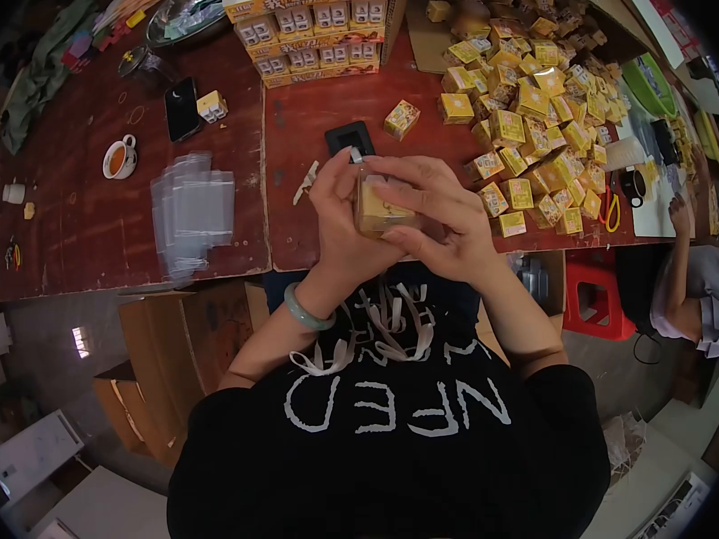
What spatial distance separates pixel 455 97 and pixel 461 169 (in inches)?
4.94

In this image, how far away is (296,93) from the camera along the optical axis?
1.317ft

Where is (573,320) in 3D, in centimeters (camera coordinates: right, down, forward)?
(90.7, 20.7, 88.7)

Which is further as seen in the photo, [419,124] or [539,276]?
[539,276]

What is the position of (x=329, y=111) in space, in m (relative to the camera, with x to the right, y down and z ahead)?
(-0.047, -0.266, 0.407)

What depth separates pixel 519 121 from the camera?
33.2 centimetres

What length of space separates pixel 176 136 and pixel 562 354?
2.302 feet

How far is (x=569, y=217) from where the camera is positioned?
0.39m

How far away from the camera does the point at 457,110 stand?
37.3cm

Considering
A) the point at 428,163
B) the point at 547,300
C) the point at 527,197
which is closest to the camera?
the point at 428,163

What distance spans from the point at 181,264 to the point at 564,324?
1336 mm

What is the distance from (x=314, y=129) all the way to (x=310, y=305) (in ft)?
0.97

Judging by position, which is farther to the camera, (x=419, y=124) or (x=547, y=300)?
(x=547, y=300)

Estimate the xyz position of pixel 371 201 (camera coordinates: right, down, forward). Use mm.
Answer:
(10, -57, 223)

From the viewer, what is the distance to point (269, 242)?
42.7cm

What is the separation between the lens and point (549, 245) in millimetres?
426

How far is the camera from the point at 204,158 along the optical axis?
1.278 feet

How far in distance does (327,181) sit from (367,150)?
0.601 ft

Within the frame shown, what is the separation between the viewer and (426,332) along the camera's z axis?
29.3 centimetres

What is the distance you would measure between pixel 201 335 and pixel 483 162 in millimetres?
690

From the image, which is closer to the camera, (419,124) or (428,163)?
(428,163)

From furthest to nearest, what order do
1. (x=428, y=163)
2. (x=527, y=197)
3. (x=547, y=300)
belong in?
(x=547, y=300) → (x=527, y=197) → (x=428, y=163)

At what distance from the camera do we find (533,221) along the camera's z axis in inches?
16.47
